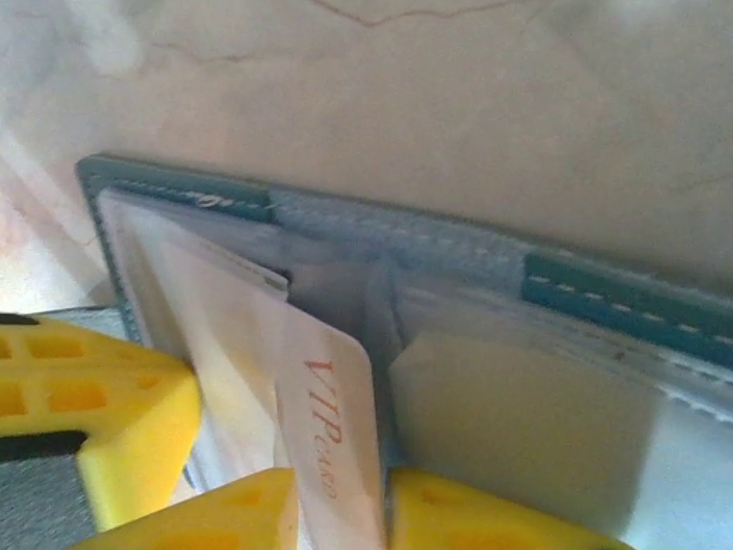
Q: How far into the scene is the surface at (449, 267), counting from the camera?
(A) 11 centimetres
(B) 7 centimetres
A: B
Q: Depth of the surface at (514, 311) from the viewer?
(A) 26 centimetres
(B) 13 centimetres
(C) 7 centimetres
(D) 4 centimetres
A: C
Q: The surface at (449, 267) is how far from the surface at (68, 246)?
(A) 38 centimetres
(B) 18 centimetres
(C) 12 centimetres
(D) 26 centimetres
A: C
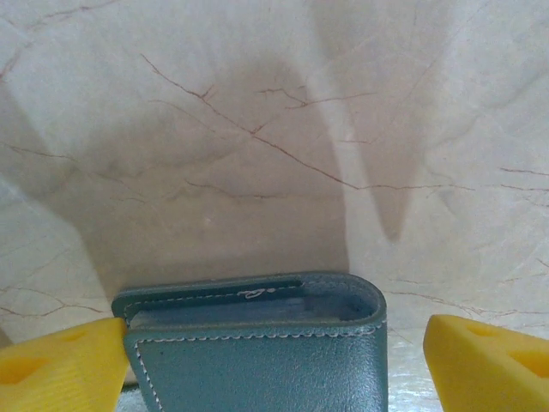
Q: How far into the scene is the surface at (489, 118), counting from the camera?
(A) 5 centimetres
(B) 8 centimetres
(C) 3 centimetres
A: B
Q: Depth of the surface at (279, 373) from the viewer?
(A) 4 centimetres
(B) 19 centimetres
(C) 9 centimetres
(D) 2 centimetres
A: C
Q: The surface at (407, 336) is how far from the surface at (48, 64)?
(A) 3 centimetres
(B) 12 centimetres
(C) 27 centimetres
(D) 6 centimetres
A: B
